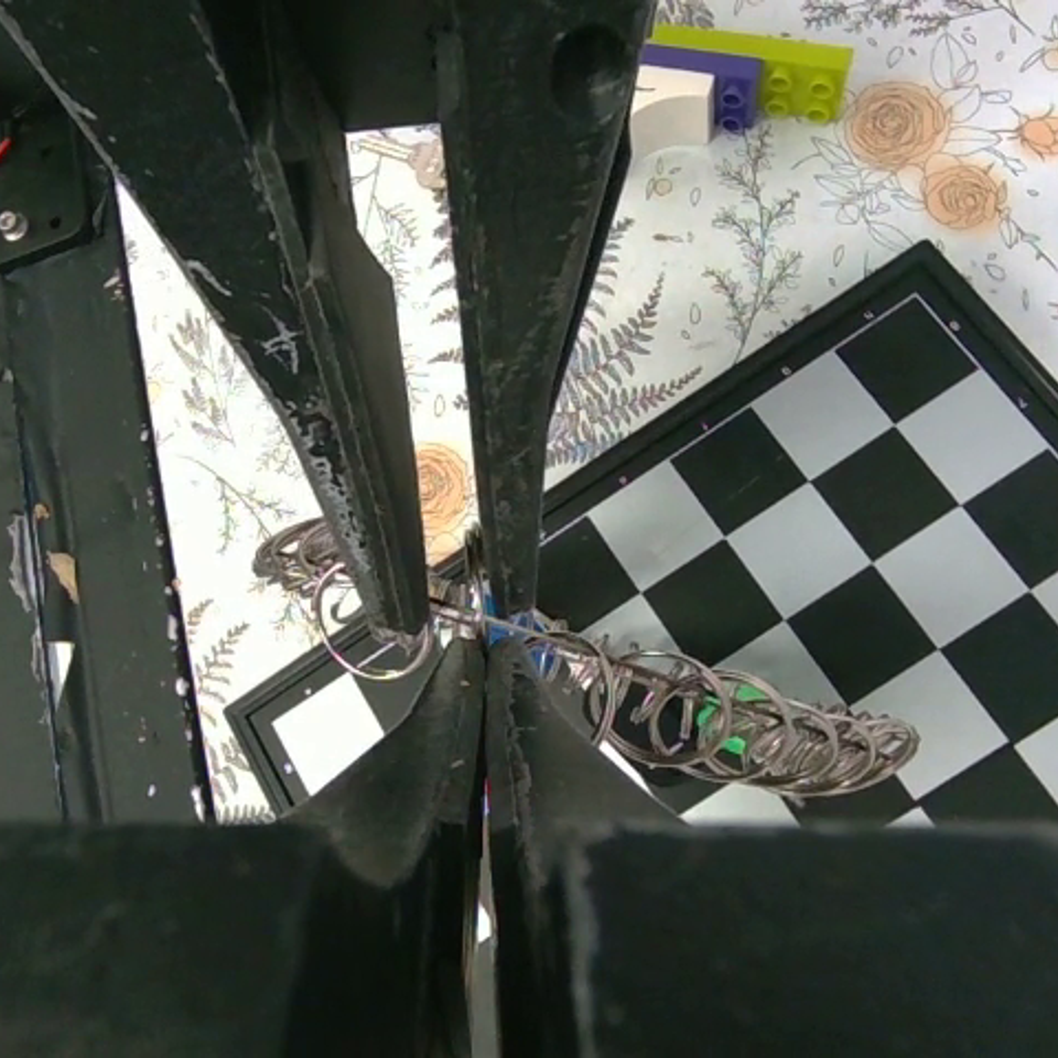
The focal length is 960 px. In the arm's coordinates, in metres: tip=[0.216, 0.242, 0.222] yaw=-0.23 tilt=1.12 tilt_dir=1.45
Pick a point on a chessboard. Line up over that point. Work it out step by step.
Chessboard: pixel (876, 530)
Spot straight below the gripper: (617, 719)
Error right in the picture ≈ 0.092 m
Error up in the picture ≈ 0.062 m
Picture right, in the arm's axes = (cos(yaw), sin(yaw)) = (cos(-0.23), sin(-0.23)) = (0.974, -0.228)
Picture up, in the arm's axes = (-sin(yaw), cos(yaw)) = (0.228, 0.974)
Move = error right · picture right + error up · picture up = 0.092 · (0.974, -0.228) + 0.062 · (0.228, 0.974) = (0.104, 0.039) m
Goal = tip + move = (0.216, 0.242) + (0.104, 0.039) = (0.320, 0.281) m
Distance to move = √(0.104² + 0.039²) = 0.111 m
Lined up before moving (within 0.02 m)? 0.111 ≥ 0.02, so no
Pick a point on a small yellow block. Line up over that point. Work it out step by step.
Small yellow block: pixel (803, 67)
Spot straight below the gripper: (617, 719)
Error right in the picture ≈ 0.081 m
Error up in the picture ≈ 0.240 m
Picture right, in the arm's axes = (cos(yaw), sin(yaw)) = (cos(-0.23), sin(-0.23)) = (0.974, -0.228)
Picture up, in the arm's axes = (-sin(yaw), cos(yaw)) = (0.228, 0.974)
Move = error right · picture right + error up · picture up = 0.081 · (0.974, -0.228) + 0.240 · (0.228, 0.974) = (0.134, 0.215) m
Goal = tip + move = (0.216, 0.242) + (0.134, 0.215) = (0.350, 0.457) m
Distance to move = √(0.134² + 0.215²) = 0.253 m
Lined up before moving (within 0.02 m)? 0.253 ≥ 0.02, so no
